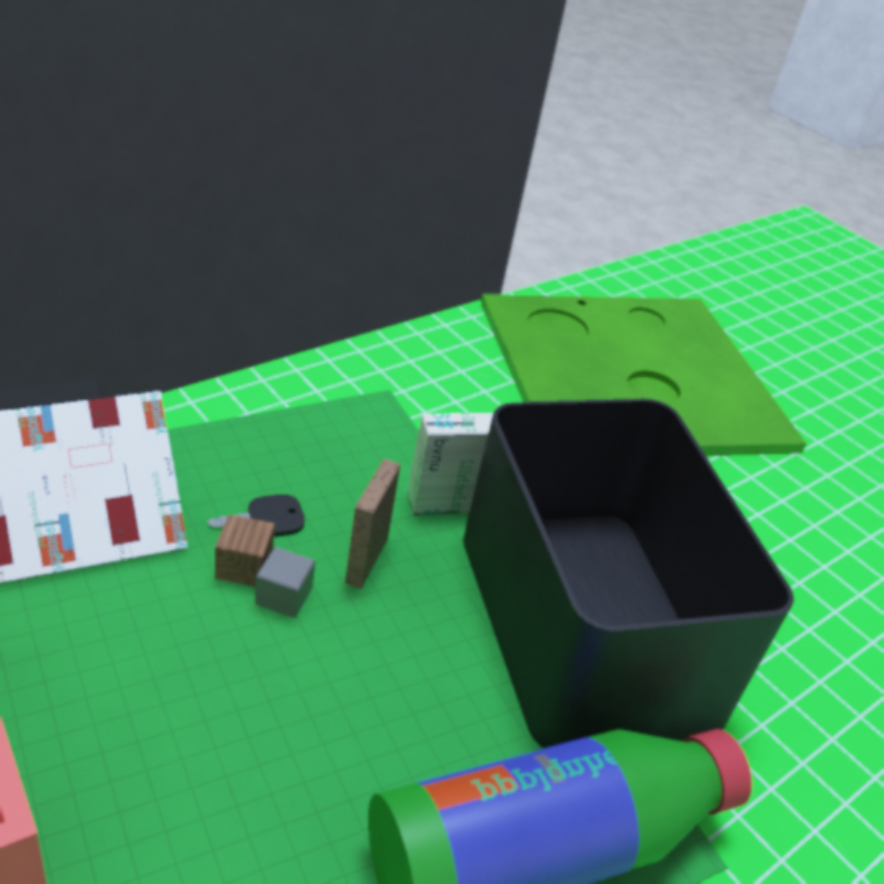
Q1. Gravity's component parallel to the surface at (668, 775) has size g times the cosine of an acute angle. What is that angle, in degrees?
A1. 63

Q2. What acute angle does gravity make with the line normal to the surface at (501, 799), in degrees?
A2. 1

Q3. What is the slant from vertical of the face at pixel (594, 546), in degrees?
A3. 90

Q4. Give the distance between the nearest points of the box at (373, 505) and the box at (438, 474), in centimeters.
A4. 2.3

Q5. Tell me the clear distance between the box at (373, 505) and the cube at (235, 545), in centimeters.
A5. 3.7

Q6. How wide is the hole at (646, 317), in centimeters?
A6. 2.6

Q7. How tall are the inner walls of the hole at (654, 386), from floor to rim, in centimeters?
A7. 0.5

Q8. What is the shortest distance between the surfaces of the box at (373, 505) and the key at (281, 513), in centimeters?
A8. 3.2

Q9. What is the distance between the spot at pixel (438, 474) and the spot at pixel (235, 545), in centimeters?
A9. 10.7

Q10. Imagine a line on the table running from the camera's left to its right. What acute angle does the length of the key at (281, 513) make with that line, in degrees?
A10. 20

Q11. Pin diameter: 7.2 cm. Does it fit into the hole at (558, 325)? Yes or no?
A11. no

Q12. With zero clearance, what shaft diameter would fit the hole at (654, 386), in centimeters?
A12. 3.4

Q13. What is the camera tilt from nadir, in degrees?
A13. 51

